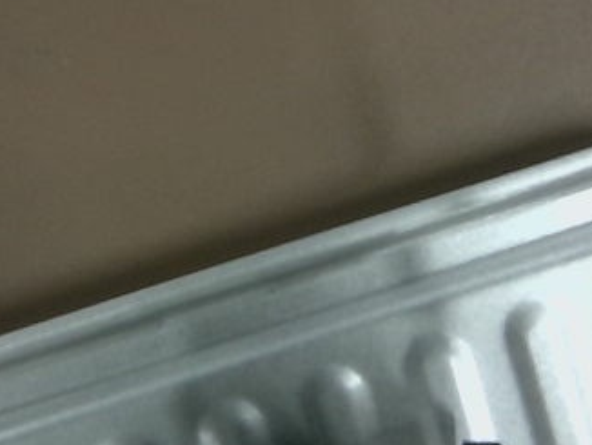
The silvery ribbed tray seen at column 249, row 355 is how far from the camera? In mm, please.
158
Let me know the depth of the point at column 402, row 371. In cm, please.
16.0
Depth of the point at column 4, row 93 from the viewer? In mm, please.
153
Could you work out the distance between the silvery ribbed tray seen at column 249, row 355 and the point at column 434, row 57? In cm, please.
6.5
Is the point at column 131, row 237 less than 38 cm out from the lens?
Yep.
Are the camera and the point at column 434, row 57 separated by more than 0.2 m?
Nope.
